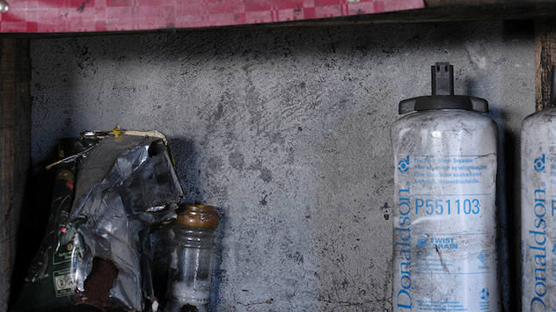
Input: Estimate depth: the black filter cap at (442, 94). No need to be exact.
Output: 38 inches
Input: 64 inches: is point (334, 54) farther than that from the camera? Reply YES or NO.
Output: NO
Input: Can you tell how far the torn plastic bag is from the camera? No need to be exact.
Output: 38 inches
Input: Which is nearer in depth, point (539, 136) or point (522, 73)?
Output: Point (539, 136)
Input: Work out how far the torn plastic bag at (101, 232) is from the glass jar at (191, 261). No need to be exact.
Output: 4 inches
